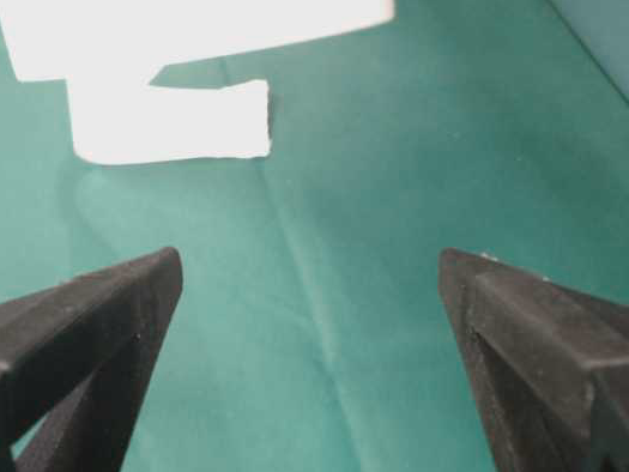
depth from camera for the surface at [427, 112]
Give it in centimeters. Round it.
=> 41
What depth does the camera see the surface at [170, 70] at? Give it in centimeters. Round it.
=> 42
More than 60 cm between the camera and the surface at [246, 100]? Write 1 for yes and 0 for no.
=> 0
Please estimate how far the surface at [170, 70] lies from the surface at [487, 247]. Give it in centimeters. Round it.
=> 19
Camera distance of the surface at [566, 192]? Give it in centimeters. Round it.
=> 38
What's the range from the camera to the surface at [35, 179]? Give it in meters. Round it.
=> 0.36
